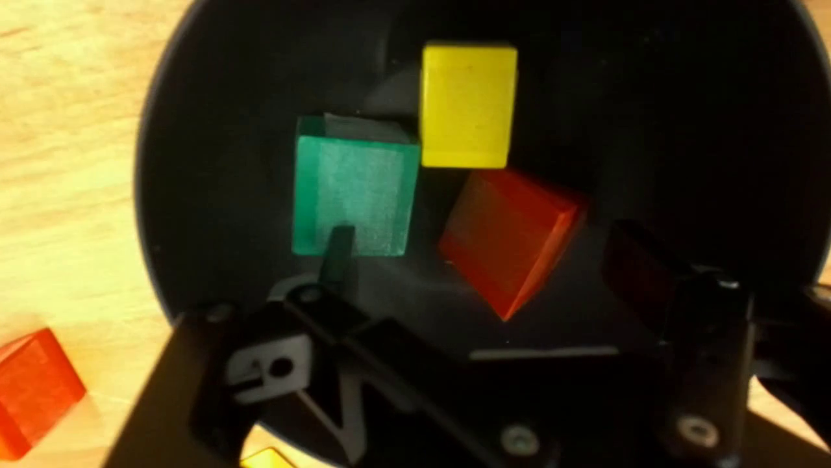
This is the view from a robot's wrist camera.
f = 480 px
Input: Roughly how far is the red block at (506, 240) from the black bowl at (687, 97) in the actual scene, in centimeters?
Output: Approximately 7.1 centimeters.
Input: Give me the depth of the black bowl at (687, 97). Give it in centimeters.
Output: Approximately 14.7 centimeters.
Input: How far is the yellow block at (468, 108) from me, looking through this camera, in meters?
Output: Approximately 0.141 meters.
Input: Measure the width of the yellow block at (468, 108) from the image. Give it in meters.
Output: Approximately 0.028 meters.
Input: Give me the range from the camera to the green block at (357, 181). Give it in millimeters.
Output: Approximately 147 millimeters.
